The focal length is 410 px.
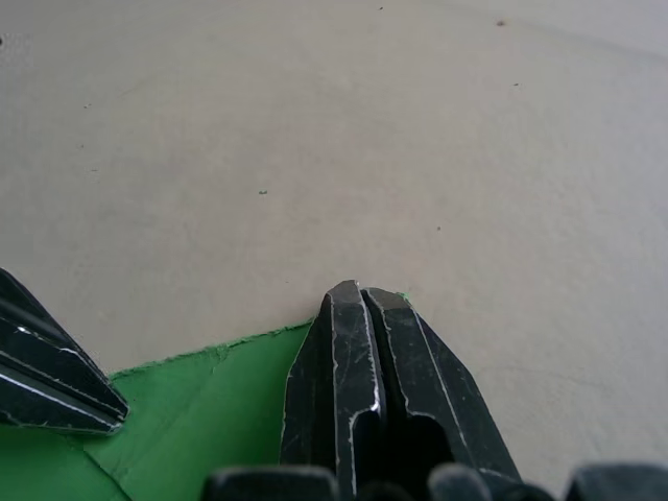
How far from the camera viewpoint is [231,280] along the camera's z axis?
114 millimetres

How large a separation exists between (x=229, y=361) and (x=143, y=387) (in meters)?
0.022

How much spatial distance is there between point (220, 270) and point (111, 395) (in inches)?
1.60

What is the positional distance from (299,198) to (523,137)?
77 mm

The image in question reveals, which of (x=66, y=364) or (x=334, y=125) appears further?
(x=334, y=125)

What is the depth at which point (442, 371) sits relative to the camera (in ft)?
0.214

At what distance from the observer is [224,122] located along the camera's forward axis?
155 millimetres

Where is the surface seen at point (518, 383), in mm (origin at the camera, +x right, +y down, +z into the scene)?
(41, 30, 90)

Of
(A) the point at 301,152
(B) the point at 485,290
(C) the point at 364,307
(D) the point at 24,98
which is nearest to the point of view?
(C) the point at 364,307

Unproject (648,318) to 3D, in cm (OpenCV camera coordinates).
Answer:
(7.5, 1.7, 9.6)

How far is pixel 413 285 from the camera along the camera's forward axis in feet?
0.357

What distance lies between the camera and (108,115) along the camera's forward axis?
0.167 metres

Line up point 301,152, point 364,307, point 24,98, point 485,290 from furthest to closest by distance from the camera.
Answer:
point 24,98 > point 301,152 > point 485,290 > point 364,307

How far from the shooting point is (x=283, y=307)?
0.107 m

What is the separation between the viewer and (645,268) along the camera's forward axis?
103 mm

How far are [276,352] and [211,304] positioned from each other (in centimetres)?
2.4

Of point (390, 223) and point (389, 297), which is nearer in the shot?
point (389, 297)

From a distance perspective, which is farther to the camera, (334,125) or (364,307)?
(334,125)

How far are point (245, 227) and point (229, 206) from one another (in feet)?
0.036

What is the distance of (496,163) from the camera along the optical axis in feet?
0.426

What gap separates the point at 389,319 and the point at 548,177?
0.082 metres

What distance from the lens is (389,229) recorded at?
0.392ft

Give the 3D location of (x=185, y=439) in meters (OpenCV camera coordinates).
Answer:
(-0.033, 0.042, 0.089)
